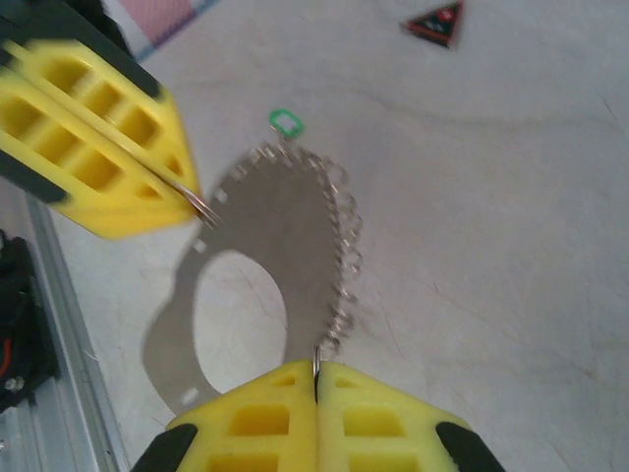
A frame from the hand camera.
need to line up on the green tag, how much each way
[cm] 2.8 centimeters to the left, then 0.6 centimeters up
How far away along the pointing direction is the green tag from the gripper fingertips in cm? 34.3 centimeters
